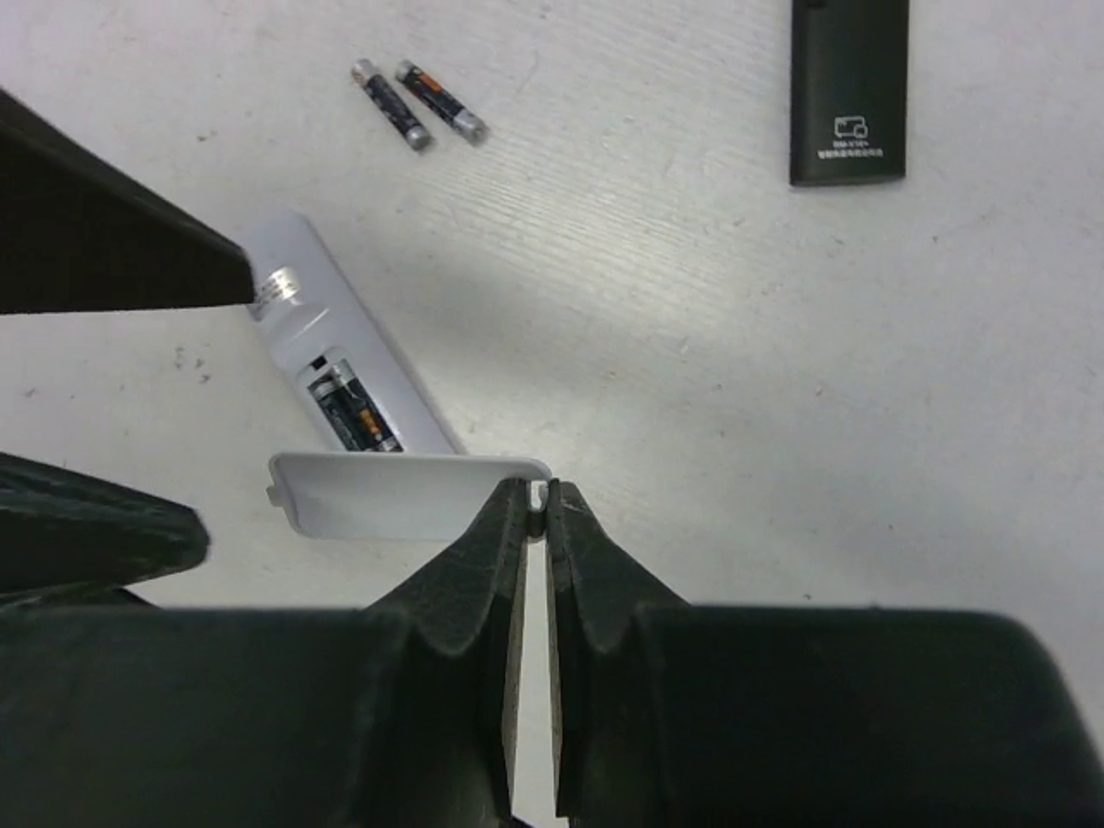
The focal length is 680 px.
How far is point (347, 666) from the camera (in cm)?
3.2
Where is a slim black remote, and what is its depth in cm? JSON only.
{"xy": [849, 88], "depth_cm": 23.7}
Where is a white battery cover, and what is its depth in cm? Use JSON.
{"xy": [388, 492], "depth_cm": 14.7}
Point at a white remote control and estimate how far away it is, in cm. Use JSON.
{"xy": [313, 318], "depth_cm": 27.4}
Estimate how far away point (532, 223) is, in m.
0.28
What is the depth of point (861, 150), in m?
0.24
